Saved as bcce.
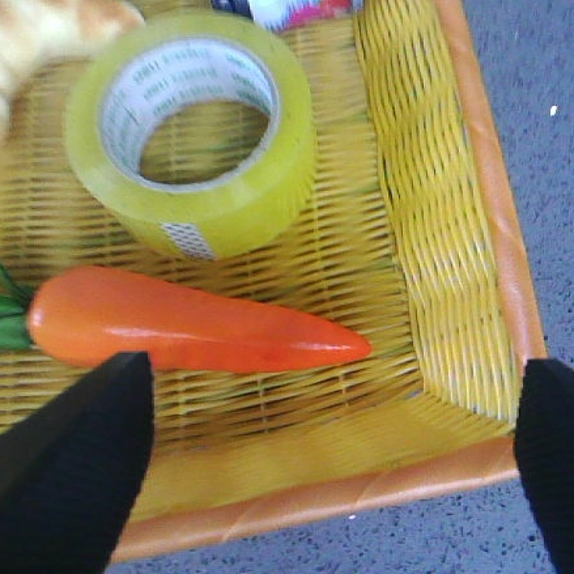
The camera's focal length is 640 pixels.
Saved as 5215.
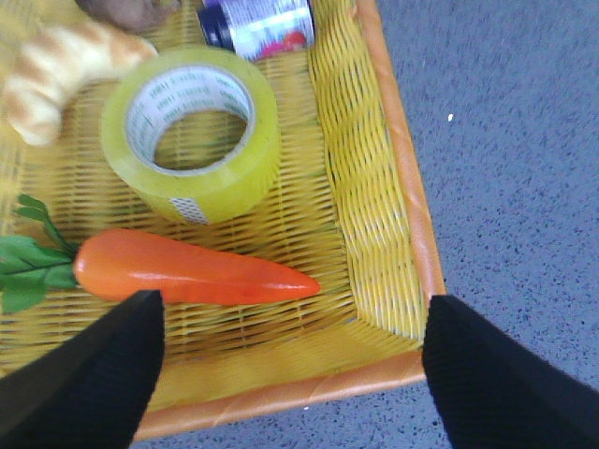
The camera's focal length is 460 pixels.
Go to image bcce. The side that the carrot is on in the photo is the left.
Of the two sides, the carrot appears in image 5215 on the left.
